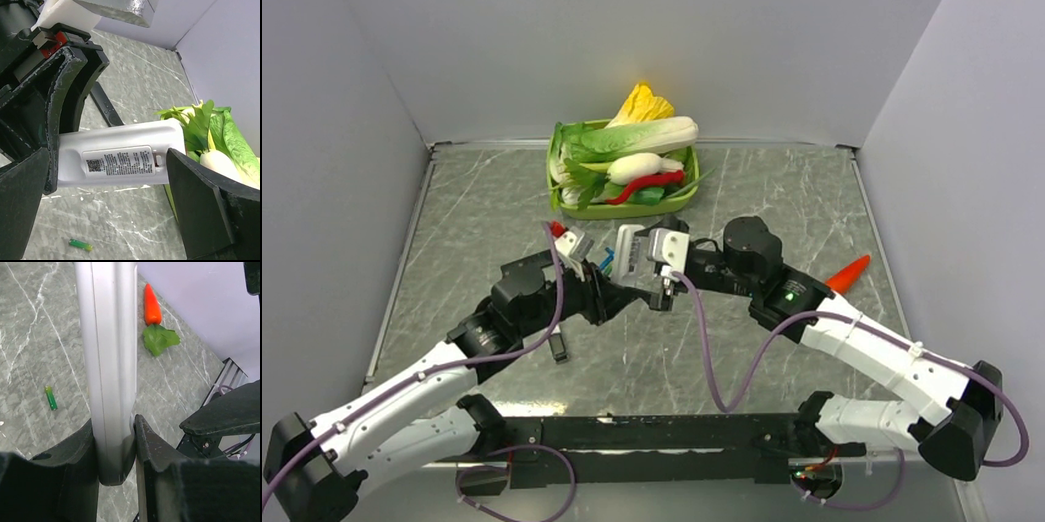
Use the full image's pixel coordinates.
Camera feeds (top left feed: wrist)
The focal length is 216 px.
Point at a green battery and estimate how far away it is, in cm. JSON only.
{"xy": [79, 245], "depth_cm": 38.1}
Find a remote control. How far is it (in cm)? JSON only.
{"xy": [120, 159], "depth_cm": 16.1}
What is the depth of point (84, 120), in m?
0.513
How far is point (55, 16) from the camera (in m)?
0.127
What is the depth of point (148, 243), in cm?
45.1
